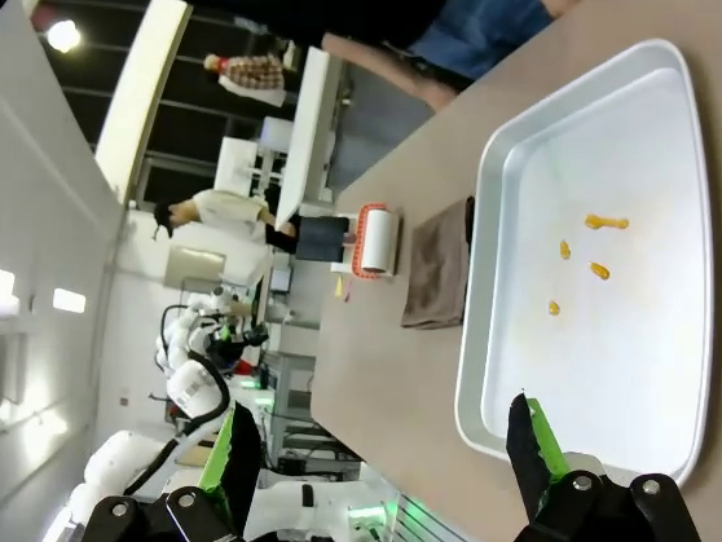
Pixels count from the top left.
closer: the spot at (427, 190) or the spot at (308, 408): the spot at (427, 190)
closer: the spot at (665, 511) or the spot at (368, 217): the spot at (665, 511)
relative depth the spot at (330, 317) wrt the spot at (638, 12): 0.800 metres
camera depth of the spot at (126, 309): 5.439 metres
